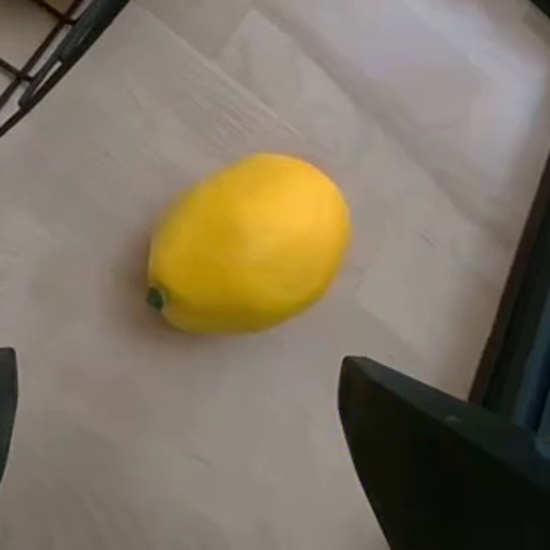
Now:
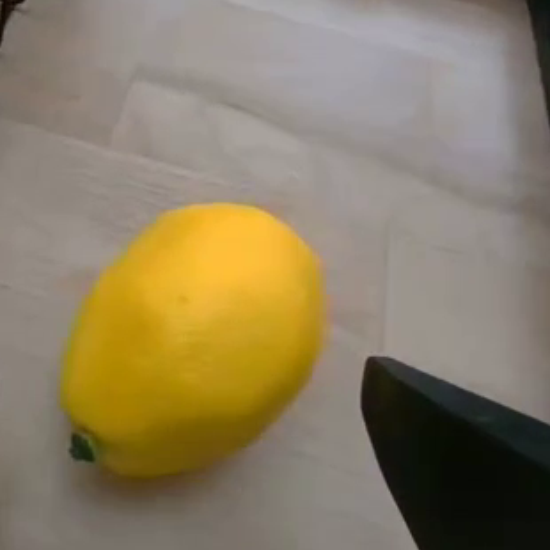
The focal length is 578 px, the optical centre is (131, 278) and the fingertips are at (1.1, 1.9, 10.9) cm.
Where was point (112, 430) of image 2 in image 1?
[185, 294]
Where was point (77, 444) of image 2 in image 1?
[153, 294]
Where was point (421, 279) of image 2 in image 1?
[400, 255]
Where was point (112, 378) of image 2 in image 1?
[197, 262]
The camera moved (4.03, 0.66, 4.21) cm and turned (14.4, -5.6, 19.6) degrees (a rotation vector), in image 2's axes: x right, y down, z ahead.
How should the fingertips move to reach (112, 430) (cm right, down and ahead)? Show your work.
In image 1: (185, 294)
Lens distortion: small
Without the rotation = (185, 294) rotated by (-14.4, 5.6, -19.6) degrees = (273, 412)
Parallax in x = 273 - 112 = 161 px
Pixels from centre = 273 - 131 = 142 px
Depth = (focal length * move right - pixels from centre * move ahead) / parallax = (578 * 4.03 - 142 * 4.21) / 161 = (2329.34 - 597.82) / 161 = 1731.52 / 161 = 10.8 cm
Right of the camera = (x - centre x) * depth / focal length = (112 - 131) * 10.8 / 578 = -0.4 cm
Down from the camera = (y - centre y) * depth / focal length = (430 - 278) * 10.8 / 578 = 2.8 cm
From the fingertips = (right, down, depth) - fingertips = (-0.4, 2.8, 10.8) - (1.1, 1.9, 10.9) = (-1.5, 0.9, -0.1) cm
Between the fingers? yes
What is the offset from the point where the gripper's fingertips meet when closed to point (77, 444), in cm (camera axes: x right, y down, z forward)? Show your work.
In image 1: (153, 294)
Lens distortion: small
Without the rotation = (153, 294) rotated by (-14.4, 5.6, -19.6) degrees = (241, 423)
Parallax in x = 241 - 77 = 164 px
Pixels from centre = 241 - 131 = 110 px
Depth = (focal length * move right - pixels from centre * move ahead) / parallax = (578 * 4.03 - 110 * 4.21) / 164 = (2329.34 - 463.1) / 164 = 1866.24 / 164 = 11.4 cm
Right of the camera = (x - centre x) * depth / focal length = (77 - 131) * 11.4 / 578 = -1.1 cm
Down from the camera = (y - centre y) * depth / focal length = (444 - 278) * 11.4 / 578 = 3.3 cm
From the fingertips = (right, down, depth) - fingertips = (-1.1, 3.3, 11.4) - (1.1, 1.9, 10.9) = (-2.2, 1.4, 0.5) cm
Between the fingers? maybe
